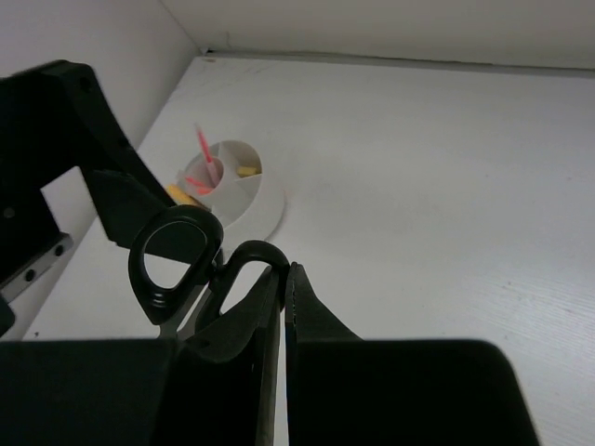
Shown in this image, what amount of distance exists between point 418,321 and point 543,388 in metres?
0.131

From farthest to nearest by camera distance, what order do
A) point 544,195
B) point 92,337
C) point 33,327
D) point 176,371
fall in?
point 33,327 → point 92,337 → point 544,195 → point 176,371

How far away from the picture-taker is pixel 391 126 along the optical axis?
0.544 meters

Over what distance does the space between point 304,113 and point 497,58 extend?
298 millimetres

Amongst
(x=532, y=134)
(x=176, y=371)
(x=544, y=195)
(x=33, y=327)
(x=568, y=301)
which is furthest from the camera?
(x=33, y=327)

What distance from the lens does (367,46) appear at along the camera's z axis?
24.33 inches

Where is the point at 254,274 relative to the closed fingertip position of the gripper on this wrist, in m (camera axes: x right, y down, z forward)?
(-0.060, 0.052, 0.384)

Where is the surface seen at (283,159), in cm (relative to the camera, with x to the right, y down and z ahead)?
(-2.6, -10.8, 59.9)

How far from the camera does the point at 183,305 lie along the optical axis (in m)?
0.151

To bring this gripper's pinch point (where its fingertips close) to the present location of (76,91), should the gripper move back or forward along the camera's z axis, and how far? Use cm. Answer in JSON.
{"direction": "forward", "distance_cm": 2.1}

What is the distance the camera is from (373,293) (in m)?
0.457

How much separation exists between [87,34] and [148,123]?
0.638ft

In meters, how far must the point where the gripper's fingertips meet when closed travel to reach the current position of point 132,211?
0.105

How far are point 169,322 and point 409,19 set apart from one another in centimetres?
55.2

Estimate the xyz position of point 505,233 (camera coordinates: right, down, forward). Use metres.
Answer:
(0.240, 0.009, 0.424)

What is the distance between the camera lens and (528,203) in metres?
0.427

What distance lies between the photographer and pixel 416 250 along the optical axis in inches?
17.97

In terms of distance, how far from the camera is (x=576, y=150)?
1.409ft

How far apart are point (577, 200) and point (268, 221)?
14.56 inches

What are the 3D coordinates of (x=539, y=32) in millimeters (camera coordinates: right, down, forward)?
(305, -246, 461)

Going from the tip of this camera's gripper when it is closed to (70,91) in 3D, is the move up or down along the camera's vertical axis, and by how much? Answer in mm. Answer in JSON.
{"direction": "up", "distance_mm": 81}

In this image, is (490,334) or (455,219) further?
(455,219)

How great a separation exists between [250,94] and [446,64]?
346mm

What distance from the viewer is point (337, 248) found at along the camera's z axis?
499mm

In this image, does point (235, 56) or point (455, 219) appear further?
point (235, 56)

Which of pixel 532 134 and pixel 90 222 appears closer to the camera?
pixel 532 134

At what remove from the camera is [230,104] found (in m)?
0.707
